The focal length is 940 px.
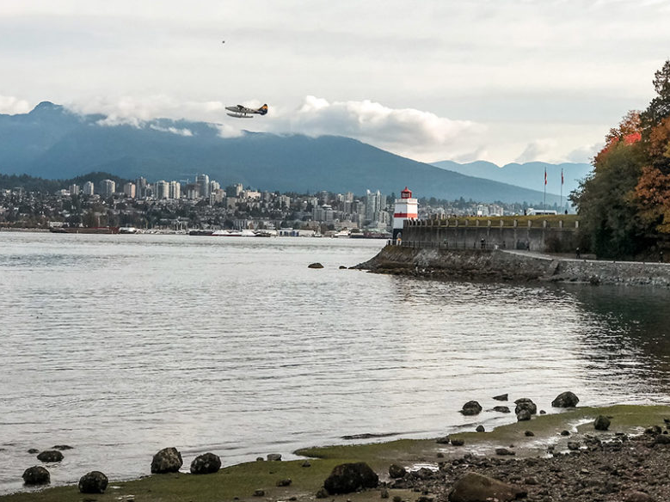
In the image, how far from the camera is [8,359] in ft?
115

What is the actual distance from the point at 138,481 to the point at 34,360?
18.5 metres

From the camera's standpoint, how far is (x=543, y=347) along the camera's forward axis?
40.4 m

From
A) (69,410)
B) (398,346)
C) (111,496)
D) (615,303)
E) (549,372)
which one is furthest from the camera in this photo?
(615,303)

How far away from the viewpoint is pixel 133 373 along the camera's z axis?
3201cm

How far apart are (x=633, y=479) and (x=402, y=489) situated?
4188mm

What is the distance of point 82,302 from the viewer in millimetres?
62825

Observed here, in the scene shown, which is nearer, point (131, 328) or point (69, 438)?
point (69, 438)

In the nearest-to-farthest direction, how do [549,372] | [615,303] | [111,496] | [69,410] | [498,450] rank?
[111,496], [498,450], [69,410], [549,372], [615,303]

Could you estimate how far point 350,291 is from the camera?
77.0 m

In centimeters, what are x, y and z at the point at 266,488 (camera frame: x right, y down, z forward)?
(-126, 435, 1721)

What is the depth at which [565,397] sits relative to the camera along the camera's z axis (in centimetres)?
2671

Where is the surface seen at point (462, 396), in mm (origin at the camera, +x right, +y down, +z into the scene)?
(3818, 4377, 28405)

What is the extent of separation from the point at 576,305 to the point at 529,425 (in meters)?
38.9

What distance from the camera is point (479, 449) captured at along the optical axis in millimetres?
20826

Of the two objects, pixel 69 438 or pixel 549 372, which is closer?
pixel 69 438

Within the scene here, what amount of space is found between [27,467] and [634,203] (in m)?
68.8

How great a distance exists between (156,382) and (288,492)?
14.1 metres

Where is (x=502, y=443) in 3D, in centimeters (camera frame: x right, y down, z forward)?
(381, 437, 2151)

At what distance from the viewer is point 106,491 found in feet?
55.7

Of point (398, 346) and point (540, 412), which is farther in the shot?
point (398, 346)

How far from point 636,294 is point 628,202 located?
13.8m

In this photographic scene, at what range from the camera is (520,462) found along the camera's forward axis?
18.8 metres
